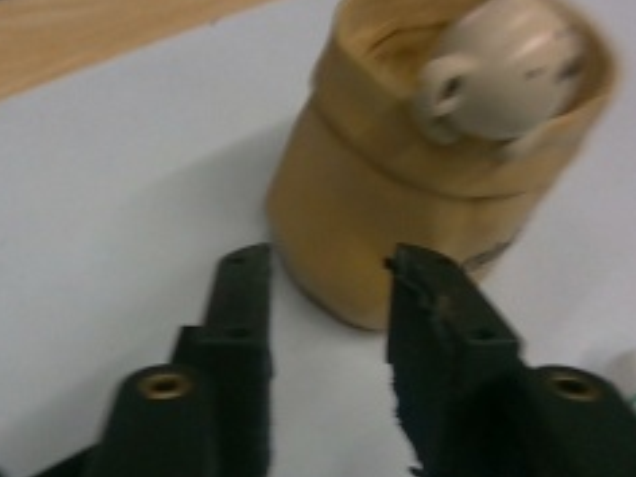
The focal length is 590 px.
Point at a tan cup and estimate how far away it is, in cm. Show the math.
Pixel: (375, 187)
Endpoints: (315, 76), (531, 208)
Span in pixels = sqrt((531 - 315)^2 + (208 - 76)^2) = 253 px
Real span ≈ 6.3 cm
Distance = focal length * real span / span in pixels = 590 * 6.3 / 253 = 14.7 cm
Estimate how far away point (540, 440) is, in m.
0.064
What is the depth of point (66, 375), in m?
0.159
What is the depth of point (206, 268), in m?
0.186
